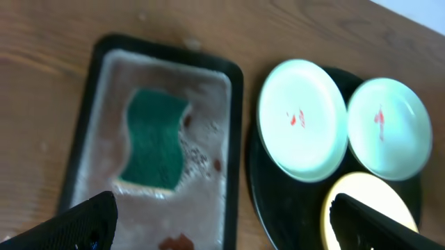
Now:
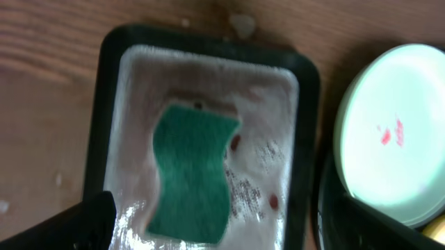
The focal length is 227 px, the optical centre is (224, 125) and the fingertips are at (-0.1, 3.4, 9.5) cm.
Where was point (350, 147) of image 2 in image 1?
[268, 125]
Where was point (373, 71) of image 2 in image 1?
[276, 75]
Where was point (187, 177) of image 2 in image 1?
[152, 138]
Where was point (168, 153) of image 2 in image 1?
[138, 123]
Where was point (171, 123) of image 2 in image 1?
[140, 101]
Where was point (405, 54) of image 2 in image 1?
[295, 66]
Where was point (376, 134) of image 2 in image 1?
[286, 118]
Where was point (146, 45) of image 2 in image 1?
[124, 50]
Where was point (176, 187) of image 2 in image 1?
[143, 146]
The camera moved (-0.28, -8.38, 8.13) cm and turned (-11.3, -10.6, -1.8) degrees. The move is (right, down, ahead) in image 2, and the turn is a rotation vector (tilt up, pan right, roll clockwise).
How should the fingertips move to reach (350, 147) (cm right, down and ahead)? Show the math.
Match in image 1: (268, 125)
Lens distortion: small
Without the rotation = (268, 125) rotated by (11.3, 10.6, 1.8) degrees = (316, 80)
Parallax in y = 80 - 147 = -67 px
Pixels from centre = 80 - 125 = -45 px
Depth = (focal length * move down - pixels from centre * move ahead) / parallax = (227 * (-8.38) - (-45) * 8.13) / (-67) = (-1902.26 - (-365.85)) / (-67) = -1536.41 / (-67) = 22.9 cm
Right of the camera = (x - centre x) * depth / focal length = (350 - 224) * 22.9 / 227 = 12.7 cm
Down from the camera = (y - centre y) * depth / focal length = (147 - 125) * 22.9 / 227 = 2.2 cm
From the fingertips = (right, down, depth) - fingertips = (12.7, 2.2, 22.9) - (-0.1, 3.4, 9.5) = (12.8, -1.2, 13.4) cm
If I closed now, would that point be between the fingertips? no
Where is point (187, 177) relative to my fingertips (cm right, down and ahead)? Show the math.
Match in image 1: (152, 138)
Lens distortion: small
Without the rotation = (152, 138) rotated by (11.3, 10.6, 1.8) degrees = (196, 92)
Parallax in y = 92 - 177 = -85 px
Pixels from centre = 92 - 125 = -33 px
Depth = (focal length * move down - pixels from centre * move ahead) / parallax = (227 * (-8.38) - (-33) * 8.13) / (-85) = (-1902.26 - (-268.29)) / (-85) = -1633.97 / (-85) = 19.2 cm
Right of the camera = (x - centre x) * depth / focal length = (187 - 224) * 19.2 / 227 = -3.1 cm
Down from the camera = (y - centre y) * depth / focal length = (177 - 125) * 19.2 / 227 = 4.4 cm
From the fingertips = (right, down, depth) - fingertips = (-3.1, 4.4, 19.2) - (-0.1, 3.4, 9.5) = (-3.0, 1.0, 9.7) cm
If I closed now, would that point be between the fingertips? no
